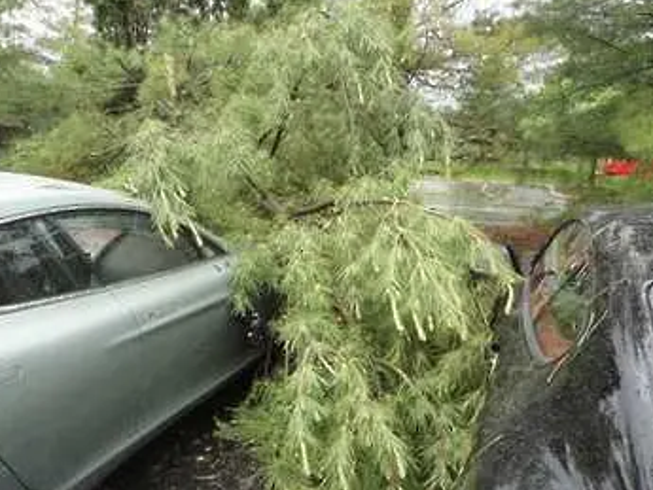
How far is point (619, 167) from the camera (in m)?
5.586
